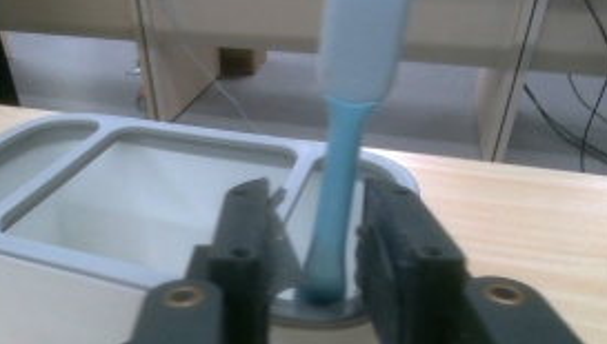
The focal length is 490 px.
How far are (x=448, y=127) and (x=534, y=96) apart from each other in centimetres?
40.2

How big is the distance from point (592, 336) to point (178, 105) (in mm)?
1742

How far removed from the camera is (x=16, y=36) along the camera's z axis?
106.94 inches

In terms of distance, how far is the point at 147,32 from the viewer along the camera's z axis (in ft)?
5.162

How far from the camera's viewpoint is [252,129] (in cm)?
176.3

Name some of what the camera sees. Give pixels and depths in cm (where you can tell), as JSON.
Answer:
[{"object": "bench", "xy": [581, 243], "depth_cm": 30.1}, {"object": "pale blue toothbrush", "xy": [347, 143]}]

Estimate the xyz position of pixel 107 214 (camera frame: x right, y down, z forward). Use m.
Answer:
(-0.079, 0.017, 0.190)

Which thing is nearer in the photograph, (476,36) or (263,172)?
(263,172)

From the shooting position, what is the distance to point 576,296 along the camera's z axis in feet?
0.864

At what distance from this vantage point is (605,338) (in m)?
0.240

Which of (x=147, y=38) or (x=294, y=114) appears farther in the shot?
(x=294, y=114)

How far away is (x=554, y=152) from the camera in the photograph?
168.0 centimetres

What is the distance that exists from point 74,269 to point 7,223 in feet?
0.109

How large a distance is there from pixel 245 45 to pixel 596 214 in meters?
1.337

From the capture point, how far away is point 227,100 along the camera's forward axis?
1966 mm

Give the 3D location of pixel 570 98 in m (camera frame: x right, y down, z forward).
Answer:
(1.032, -0.284, 1.946)

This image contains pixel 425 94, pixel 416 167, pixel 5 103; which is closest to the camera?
pixel 416 167

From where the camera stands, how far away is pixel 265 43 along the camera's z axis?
1515 millimetres
